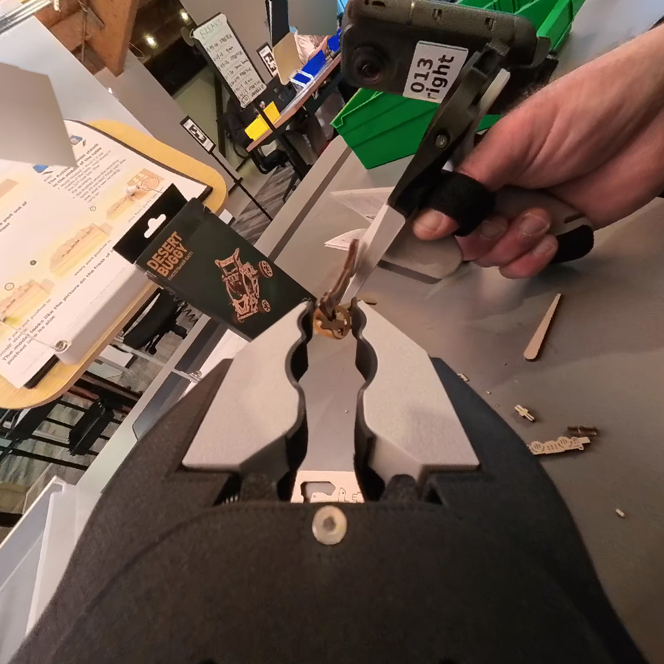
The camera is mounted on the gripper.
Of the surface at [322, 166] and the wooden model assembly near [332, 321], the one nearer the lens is the wooden model assembly near [332, 321].
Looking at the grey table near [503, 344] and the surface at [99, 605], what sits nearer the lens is the surface at [99, 605].
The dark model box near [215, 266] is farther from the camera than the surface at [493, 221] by one hundred forty millimetres.
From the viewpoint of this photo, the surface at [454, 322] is two hundred thirty-one millimetres away.
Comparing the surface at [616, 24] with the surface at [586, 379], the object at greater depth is the surface at [616, 24].
